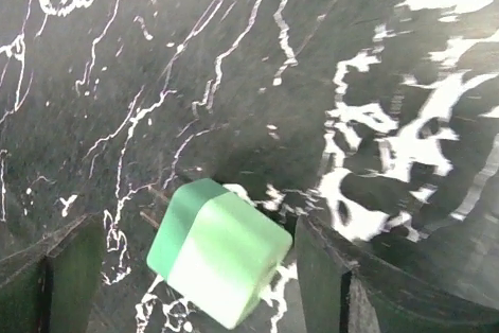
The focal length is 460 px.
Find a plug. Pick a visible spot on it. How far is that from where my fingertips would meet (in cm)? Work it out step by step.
Where the fingertips would meet: at (196, 224), depth ~ 14.9 cm
Plug: at (225, 252), depth ~ 17.0 cm
Forward = object depth - fingertip depth = 17.0 - 14.9 = 2.1 cm
Right of the fingertips ~ 0.9 cm
Down from the fingertips ~ 1.3 cm
Total distance = sqrt(forward**2 + right**2 + down**2) = sqrt(2.1**2 + 0.9**2 + 1.3**2) = 2.6 cm
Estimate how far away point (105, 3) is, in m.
0.216
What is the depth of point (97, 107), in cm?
22.6
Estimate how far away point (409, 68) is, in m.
0.155
